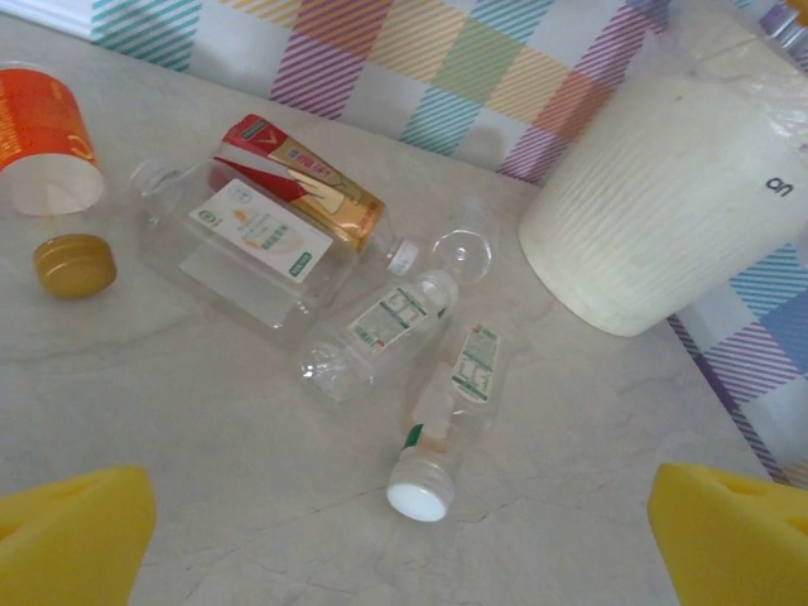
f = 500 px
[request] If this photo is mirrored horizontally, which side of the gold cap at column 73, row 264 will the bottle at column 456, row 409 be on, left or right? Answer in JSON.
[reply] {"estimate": "left"}
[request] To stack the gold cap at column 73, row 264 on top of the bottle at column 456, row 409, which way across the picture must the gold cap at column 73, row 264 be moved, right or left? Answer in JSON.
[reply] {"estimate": "right"}
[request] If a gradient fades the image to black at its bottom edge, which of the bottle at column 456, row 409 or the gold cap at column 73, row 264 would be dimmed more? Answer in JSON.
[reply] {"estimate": "the bottle"}
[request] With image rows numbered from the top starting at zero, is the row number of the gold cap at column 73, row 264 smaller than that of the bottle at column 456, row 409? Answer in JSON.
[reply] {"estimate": "yes"}
